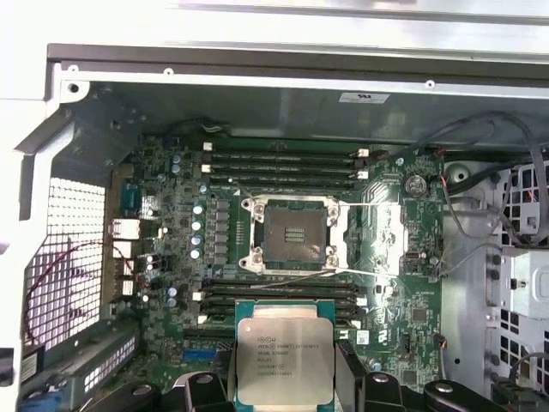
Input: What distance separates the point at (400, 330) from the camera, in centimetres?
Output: roughly 32.1 cm
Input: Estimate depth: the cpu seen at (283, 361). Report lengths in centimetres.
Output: roughly 14.3 cm
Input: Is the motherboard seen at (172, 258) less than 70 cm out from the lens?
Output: yes
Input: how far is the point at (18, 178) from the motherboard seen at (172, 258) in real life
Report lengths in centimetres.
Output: roughly 15.4 cm
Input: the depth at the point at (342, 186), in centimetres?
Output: roughly 32.1 cm
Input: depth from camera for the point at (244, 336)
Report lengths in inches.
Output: roughly 5.7 in
